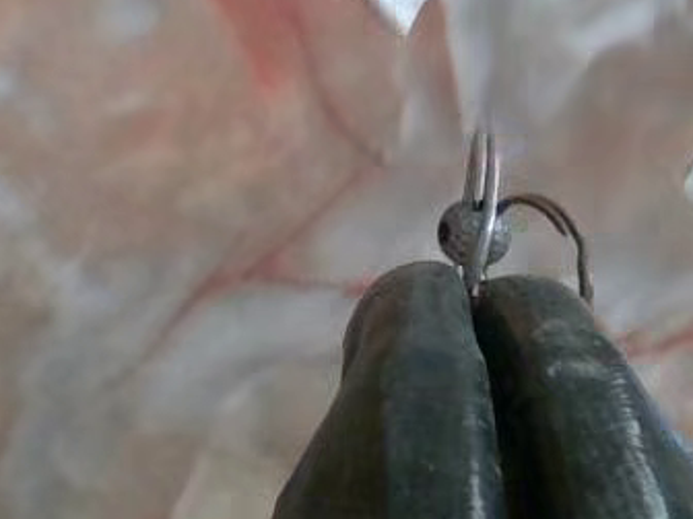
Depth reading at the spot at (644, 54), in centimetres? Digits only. 22.5
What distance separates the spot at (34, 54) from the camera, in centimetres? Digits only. 15.7
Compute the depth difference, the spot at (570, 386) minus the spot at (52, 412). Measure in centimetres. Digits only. -13.2
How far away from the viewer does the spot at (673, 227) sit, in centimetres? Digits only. 27.0
